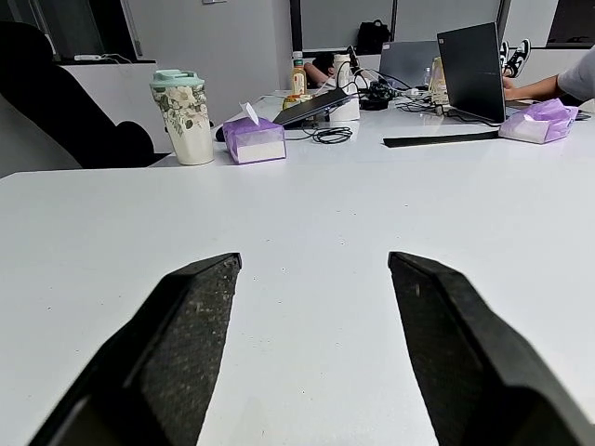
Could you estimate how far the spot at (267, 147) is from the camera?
The spot at (267, 147) is at a depth of 52.1 cm.
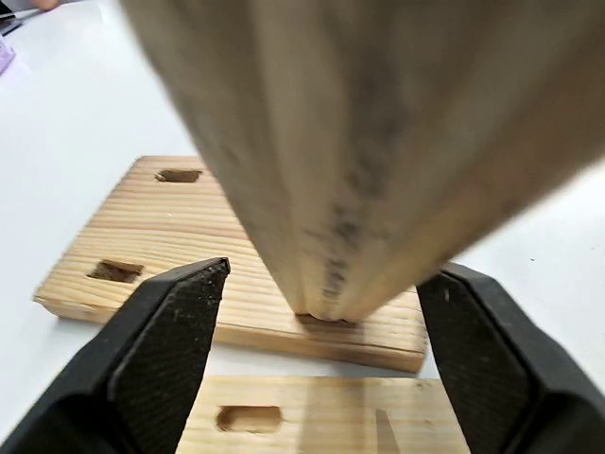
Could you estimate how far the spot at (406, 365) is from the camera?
The spot at (406, 365) is at a depth of 13.3 cm.
